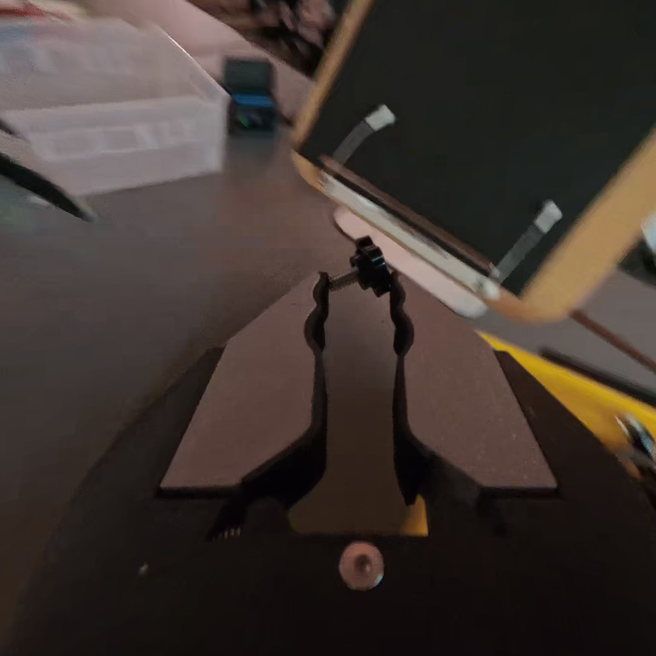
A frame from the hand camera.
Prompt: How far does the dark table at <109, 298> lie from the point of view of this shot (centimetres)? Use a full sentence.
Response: Looking through the camera, the dark table at <109, 298> is about 37.0 centimetres away.

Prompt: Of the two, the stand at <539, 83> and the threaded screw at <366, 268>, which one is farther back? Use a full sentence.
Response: Between the stand at <539, 83> and the threaded screw at <366, 268>, the more distant from the lens is the stand.

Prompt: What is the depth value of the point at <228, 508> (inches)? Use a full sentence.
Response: From the lens, the point at <228, 508> is about 2.5 inches away.

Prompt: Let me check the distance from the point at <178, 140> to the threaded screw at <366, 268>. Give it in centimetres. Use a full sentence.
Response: A string stretched from the point at <178, 140> to the threaded screw at <366, 268> would measure 41.6 centimetres.

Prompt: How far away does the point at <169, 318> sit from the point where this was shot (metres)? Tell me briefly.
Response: The depth of the point at <169, 318> is 0.367 metres.

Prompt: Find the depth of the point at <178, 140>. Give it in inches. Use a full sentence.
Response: Seen from the camera, the point at <178, 140> lies at a depth of 17.6 inches.

